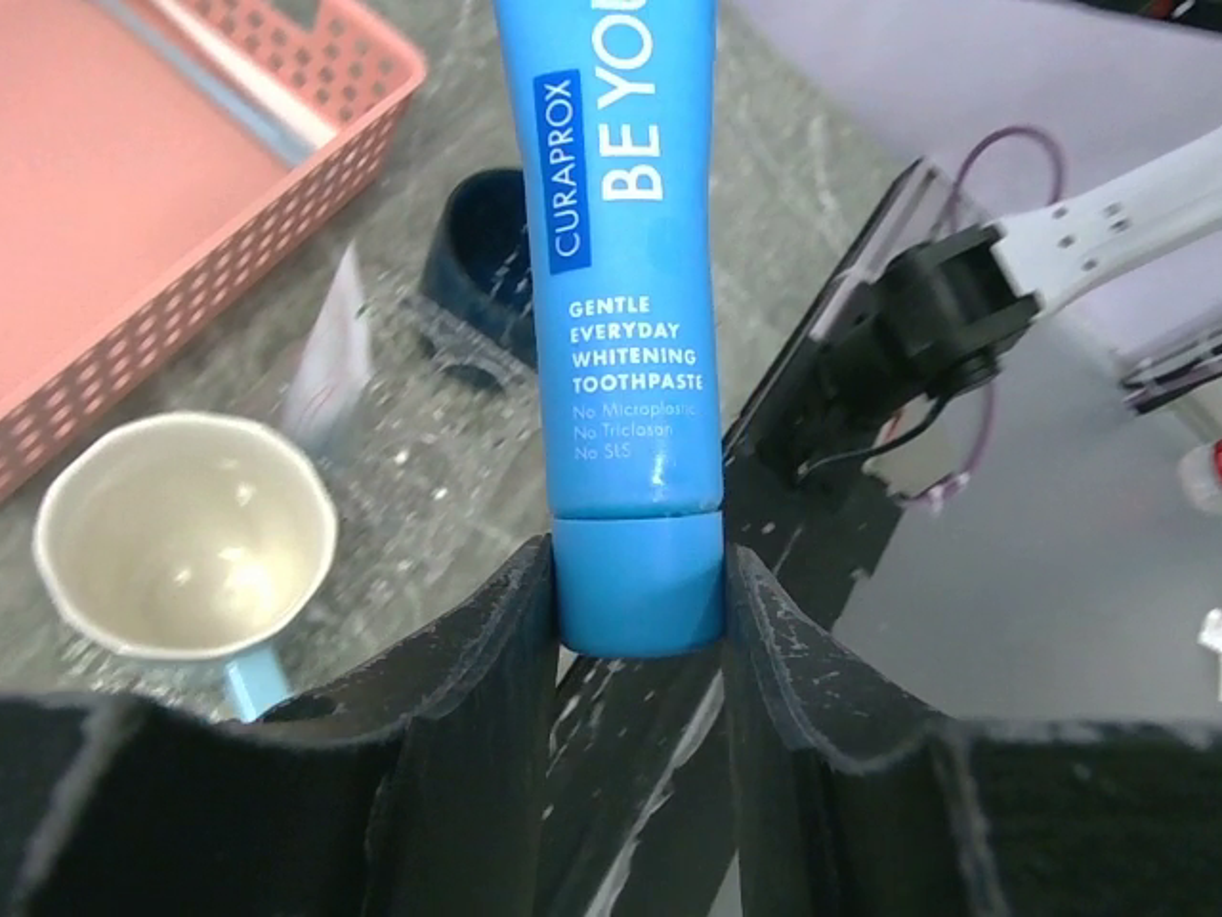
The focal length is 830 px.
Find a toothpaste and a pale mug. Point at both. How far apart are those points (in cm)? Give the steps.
Toothpaste: at (625, 287), depth ≈ 12.5 cm
Pale mug: at (180, 545), depth ≈ 31.1 cm
Gap across the image ≈ 19.1 cm
Depth gap = 31.1 - 12.5 = 18.6 cm
Straight-line distance = √(gap across the image² + depth gap²) = √(19.1² + 18.6²) = 26.7 cm
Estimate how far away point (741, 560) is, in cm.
13.0
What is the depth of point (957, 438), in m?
0.627
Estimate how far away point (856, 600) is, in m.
0.521
